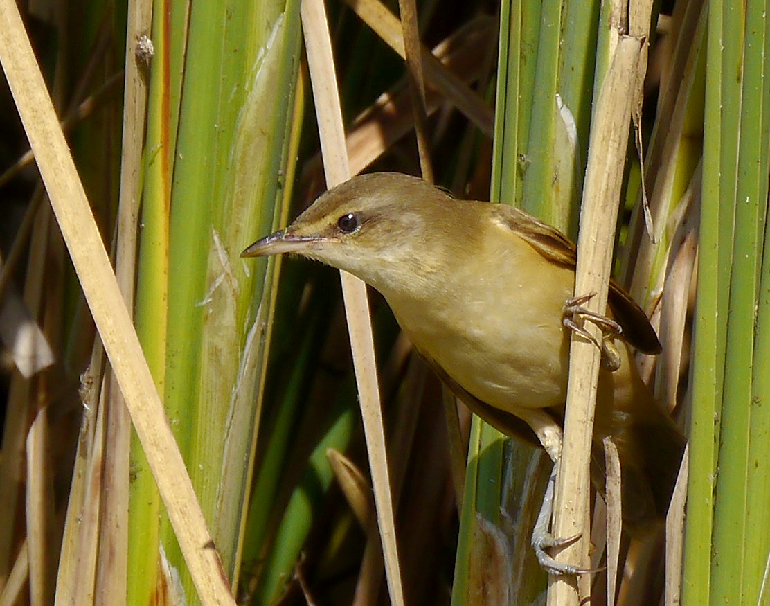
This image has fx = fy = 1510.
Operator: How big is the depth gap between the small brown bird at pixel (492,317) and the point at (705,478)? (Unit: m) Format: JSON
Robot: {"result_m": 0.076}
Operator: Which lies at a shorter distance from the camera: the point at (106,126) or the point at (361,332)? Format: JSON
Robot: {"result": "point at (361,332)"}
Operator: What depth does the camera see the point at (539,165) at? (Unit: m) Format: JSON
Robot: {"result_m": 0.412}
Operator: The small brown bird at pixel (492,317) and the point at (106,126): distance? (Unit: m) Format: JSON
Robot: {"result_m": 0.164}
